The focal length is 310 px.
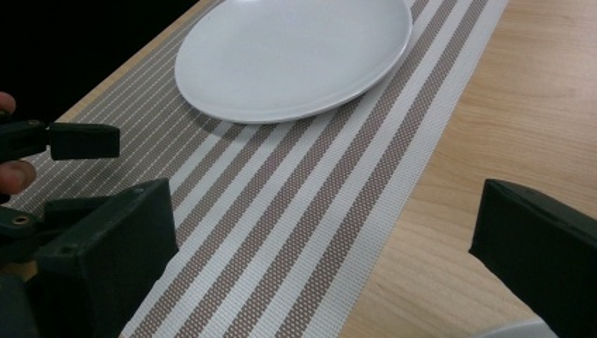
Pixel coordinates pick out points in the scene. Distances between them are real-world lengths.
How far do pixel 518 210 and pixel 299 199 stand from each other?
0.412ft

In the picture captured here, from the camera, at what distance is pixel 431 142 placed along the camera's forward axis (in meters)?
0.189

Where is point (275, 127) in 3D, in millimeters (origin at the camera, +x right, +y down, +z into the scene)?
(-16, -30, 225)

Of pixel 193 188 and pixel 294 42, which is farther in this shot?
pixel 294 42

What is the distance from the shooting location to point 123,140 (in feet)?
0.835

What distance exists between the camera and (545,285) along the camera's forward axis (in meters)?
0.069

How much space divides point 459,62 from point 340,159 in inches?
4.66

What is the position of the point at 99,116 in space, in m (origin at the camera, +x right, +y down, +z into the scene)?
(-0.184, -0.049, 0.282)

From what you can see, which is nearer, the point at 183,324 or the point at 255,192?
the point at 183,324

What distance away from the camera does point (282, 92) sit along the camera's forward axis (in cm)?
24.3

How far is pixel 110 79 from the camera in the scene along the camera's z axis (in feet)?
1.028

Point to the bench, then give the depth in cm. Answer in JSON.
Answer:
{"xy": [493, 127], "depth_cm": 18.6}

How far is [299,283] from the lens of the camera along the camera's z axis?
0.159m

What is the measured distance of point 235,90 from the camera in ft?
0.829

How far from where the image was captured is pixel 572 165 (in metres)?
0.163

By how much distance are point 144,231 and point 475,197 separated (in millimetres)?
161

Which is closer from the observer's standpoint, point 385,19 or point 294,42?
point 385,19

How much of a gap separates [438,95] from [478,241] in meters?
0.147
